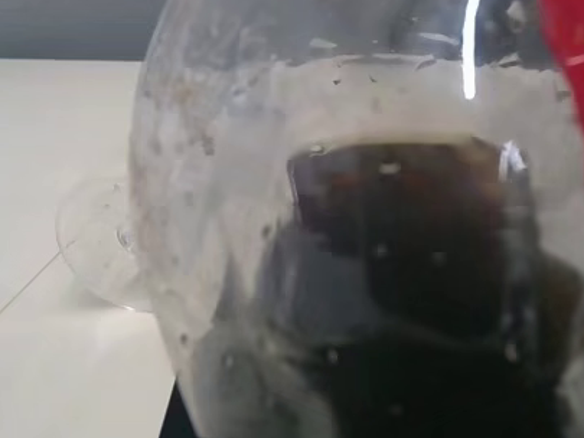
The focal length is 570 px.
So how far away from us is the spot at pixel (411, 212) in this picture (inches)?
Roughly 3.2 inches.
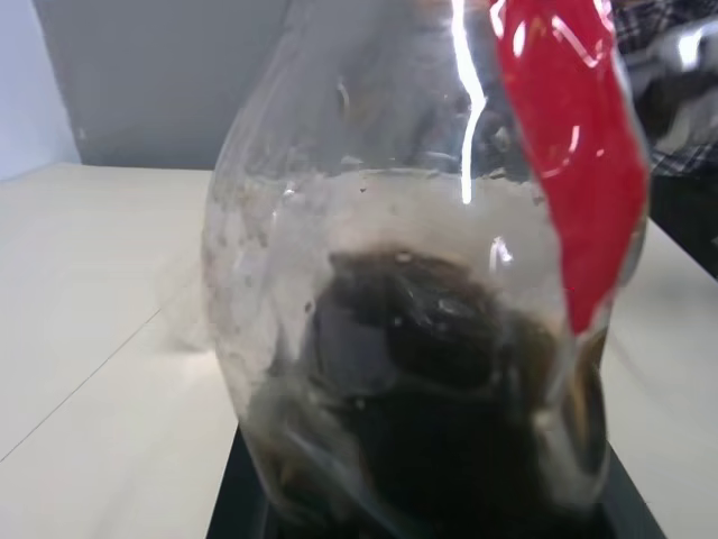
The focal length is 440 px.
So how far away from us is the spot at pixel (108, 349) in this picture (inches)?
Roughly 11.2 inches.
